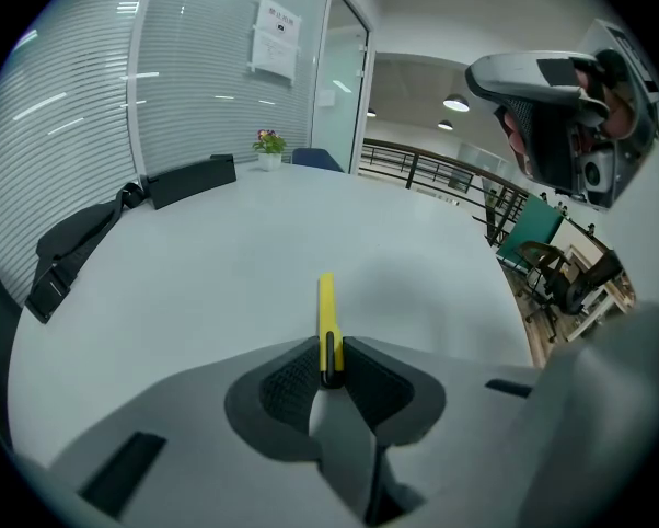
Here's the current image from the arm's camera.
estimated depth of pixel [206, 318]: 11.5 centimetres
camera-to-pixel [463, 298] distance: 16.0 centimetres
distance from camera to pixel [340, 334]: 11.6 centimetres
